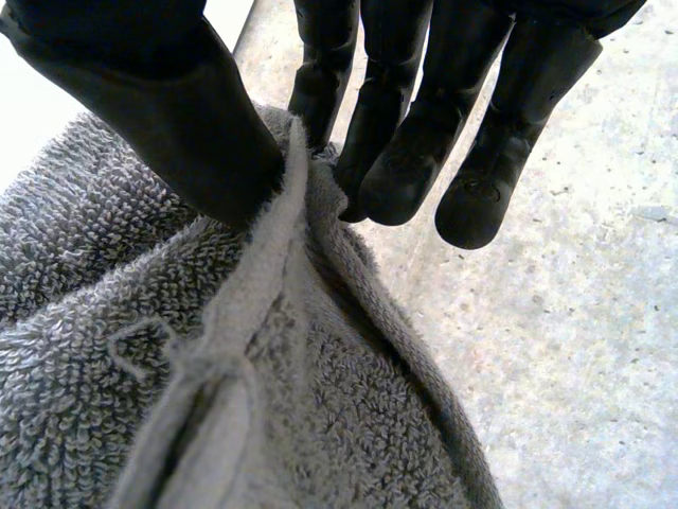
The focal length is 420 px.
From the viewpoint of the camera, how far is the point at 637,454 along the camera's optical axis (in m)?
0.53

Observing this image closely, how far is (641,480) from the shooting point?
0.53 m

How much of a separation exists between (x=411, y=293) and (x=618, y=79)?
0.45 m

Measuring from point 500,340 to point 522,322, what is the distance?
0.138ft

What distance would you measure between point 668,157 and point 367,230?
45.3cm

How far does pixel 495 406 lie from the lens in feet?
2.00

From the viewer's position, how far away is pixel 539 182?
2.105ft

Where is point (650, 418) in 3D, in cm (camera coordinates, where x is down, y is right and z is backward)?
(21.6, 40.7, -53.3)

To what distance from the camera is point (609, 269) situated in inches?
22.90

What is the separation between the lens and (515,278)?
631mm

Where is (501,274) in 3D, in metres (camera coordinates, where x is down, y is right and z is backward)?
(0.036, 0.256, -0.641)

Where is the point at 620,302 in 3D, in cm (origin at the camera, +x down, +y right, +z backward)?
(7.1, 39.2, -56.9)

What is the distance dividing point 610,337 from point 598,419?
0.11 m

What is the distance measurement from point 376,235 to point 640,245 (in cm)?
38.7

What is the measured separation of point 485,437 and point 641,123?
509 millimetres

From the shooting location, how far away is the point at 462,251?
672mm

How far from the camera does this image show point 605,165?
60.8 centimetres

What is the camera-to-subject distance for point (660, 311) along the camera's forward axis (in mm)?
549
